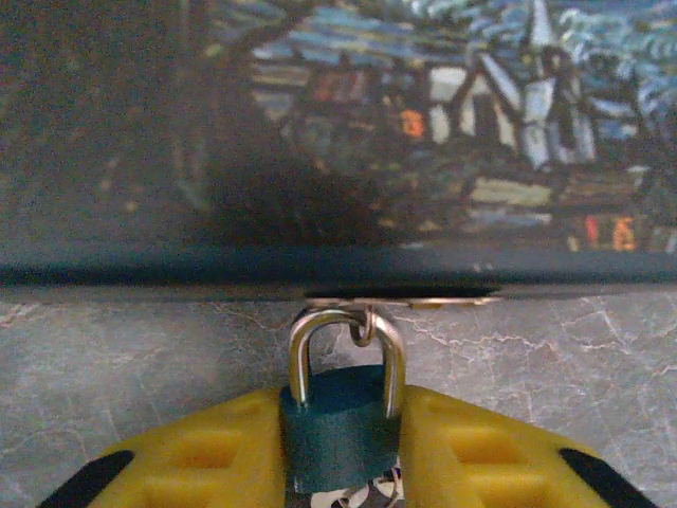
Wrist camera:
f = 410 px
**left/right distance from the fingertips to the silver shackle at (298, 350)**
Around 0.8cm left.

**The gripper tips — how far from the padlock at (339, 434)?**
About 1.6cm straight-line.

